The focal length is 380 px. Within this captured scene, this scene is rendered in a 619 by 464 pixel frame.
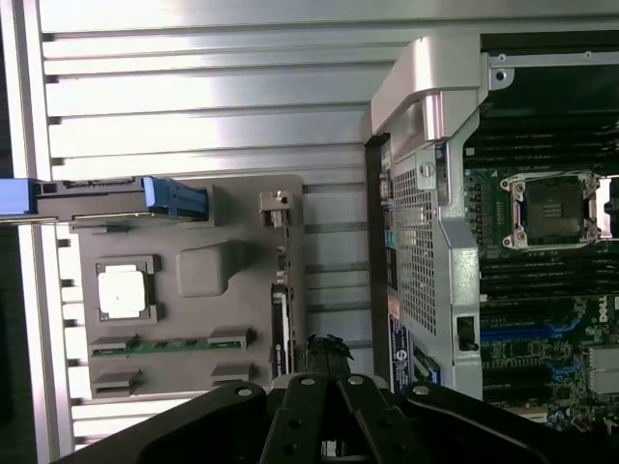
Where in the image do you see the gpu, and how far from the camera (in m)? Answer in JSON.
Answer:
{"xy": [280, 310], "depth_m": 0.299}

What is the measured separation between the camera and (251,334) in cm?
37.6

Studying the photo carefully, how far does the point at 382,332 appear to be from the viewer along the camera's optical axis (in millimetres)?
369

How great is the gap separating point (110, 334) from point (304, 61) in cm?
32.8

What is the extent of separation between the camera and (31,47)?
1.202ft

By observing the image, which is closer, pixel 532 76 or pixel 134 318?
pixel 532 76

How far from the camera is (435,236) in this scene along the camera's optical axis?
23.3 cm

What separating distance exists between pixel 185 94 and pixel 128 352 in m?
0.25

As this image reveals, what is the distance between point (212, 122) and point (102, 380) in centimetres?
26.8

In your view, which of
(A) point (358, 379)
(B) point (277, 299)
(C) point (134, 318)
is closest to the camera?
(A) point (358, 379)

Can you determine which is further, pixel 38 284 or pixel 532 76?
pixel 38 284

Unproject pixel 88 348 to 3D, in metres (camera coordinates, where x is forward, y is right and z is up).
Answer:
(0.347, -0.203, -0.103)

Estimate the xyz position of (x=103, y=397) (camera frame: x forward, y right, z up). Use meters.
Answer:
(0.350, -0.190, -0.150)

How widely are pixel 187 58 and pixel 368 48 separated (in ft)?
0.59

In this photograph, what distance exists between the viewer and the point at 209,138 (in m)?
0.37

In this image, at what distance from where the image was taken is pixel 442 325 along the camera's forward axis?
230 mm

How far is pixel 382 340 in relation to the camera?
0.37 m

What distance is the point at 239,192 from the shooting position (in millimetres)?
370
